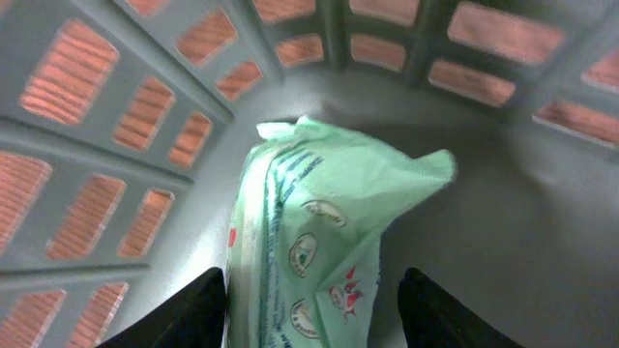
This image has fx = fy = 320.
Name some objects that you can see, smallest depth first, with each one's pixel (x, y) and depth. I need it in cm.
- light green plastic packet: [316, 200], 8.6 cm
- gray plastic basket: [601, 283], 10.8 cm

